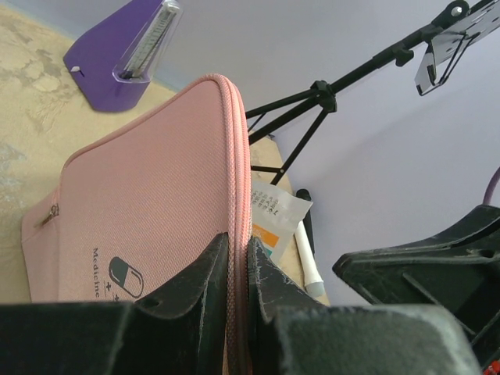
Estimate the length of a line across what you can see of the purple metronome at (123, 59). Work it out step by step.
Real size ≈ 18.4 cm
Endpoints: (80, 89), (177, 23)
Size in the image = sqrt((177 - 80)^2 + (89 - 23)^2) = 117 px
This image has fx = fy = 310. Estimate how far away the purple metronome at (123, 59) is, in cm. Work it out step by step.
Distance = focal length * real size / size in the image = 310 * 18.4 / 117 = 48.8 cm
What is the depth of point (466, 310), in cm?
17.2
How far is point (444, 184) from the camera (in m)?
0.753
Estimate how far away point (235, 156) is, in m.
0.154
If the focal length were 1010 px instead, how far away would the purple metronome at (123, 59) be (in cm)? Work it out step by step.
Distance = focal length * real size / size in the image = 1010 * 18.4 / 117 = 158.8 cm
